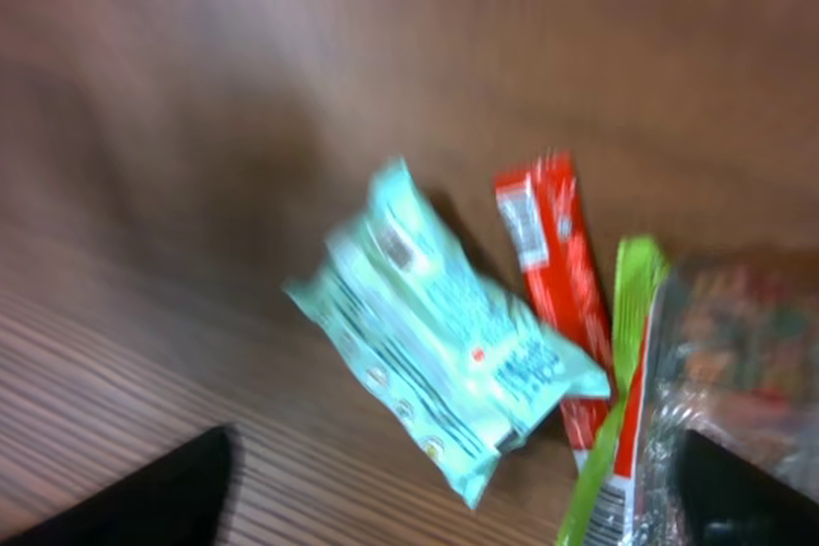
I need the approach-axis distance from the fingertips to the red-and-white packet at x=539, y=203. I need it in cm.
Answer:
I'd say 13.6 cm.
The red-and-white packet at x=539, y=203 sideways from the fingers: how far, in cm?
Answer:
3.6 cm right or so.
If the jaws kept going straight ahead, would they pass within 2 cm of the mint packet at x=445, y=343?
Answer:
no
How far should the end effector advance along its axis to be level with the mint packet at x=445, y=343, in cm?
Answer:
That'd be 10.0 cm.
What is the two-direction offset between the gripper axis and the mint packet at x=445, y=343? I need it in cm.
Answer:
It's 0.5 cm left and 4.0 cm down in the gripper's frame.
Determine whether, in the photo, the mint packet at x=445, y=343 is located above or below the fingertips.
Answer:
In the photo, the mint packet at x=445, y=343 is above the fingertips.
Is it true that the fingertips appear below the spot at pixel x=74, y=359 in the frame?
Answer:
Yes.
